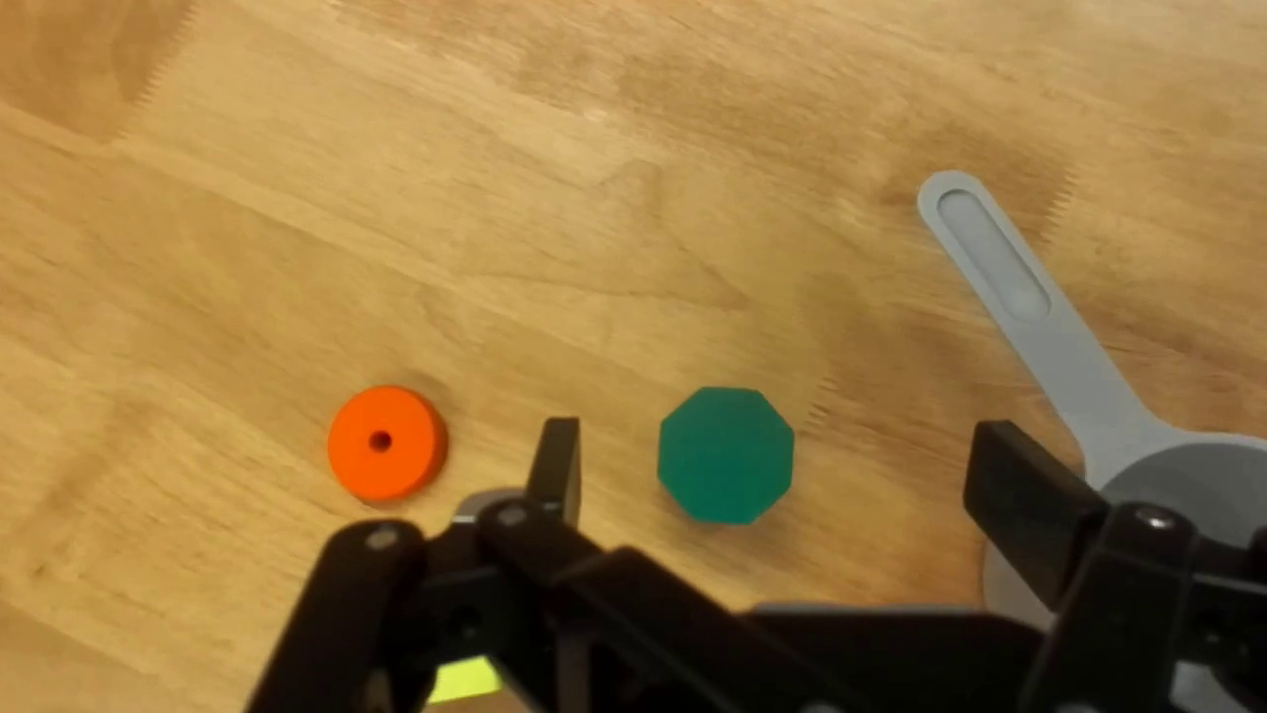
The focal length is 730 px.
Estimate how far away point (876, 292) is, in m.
0.25
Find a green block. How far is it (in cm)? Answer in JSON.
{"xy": [728, 439], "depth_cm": 20.1}
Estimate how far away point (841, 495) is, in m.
0.23
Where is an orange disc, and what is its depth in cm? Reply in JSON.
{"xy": [389, 439], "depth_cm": 24.0}
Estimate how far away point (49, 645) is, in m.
0.24
